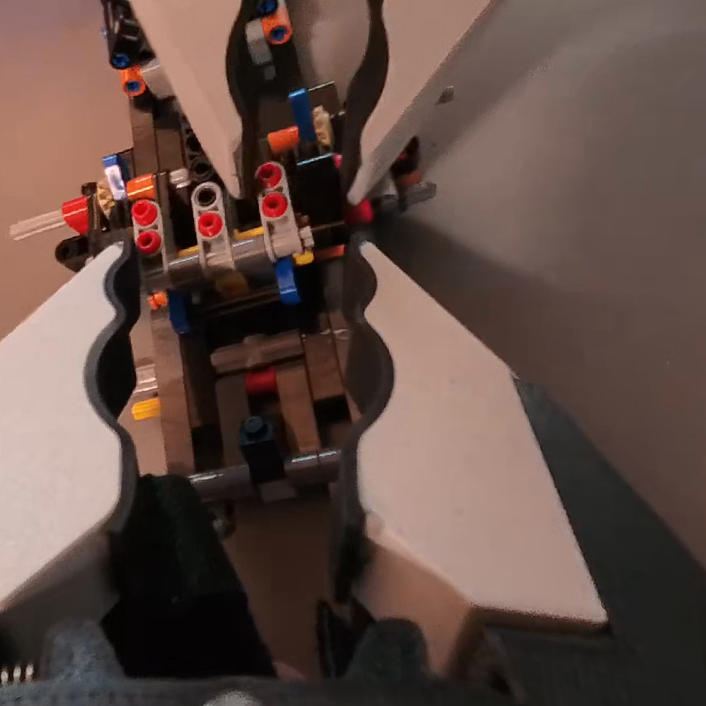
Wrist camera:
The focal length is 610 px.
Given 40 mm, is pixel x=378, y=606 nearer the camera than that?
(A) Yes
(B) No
(B) No
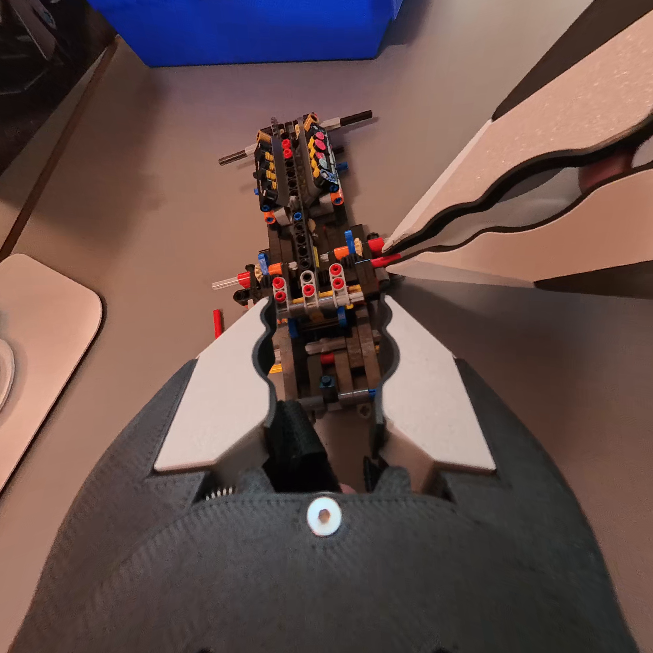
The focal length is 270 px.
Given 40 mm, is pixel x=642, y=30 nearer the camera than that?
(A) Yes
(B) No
(B) No
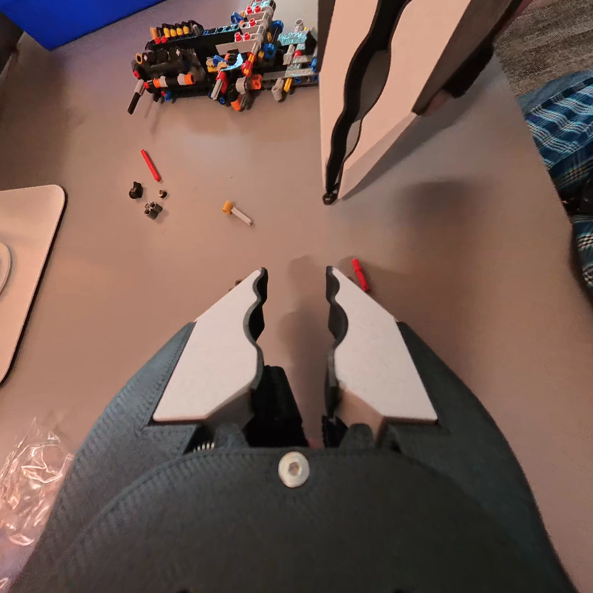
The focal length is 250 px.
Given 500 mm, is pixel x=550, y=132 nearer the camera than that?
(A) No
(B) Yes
(B) Yes
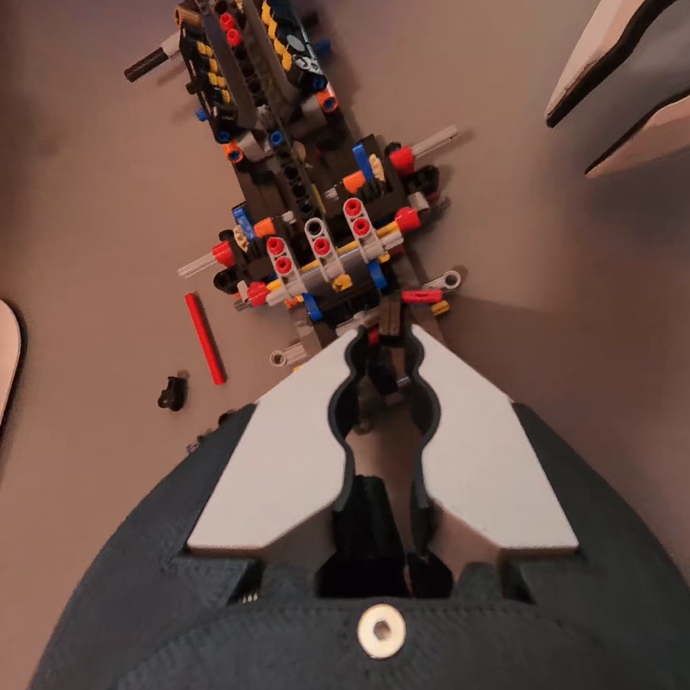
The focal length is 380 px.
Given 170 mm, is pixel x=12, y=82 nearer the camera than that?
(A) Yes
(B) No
(B) No
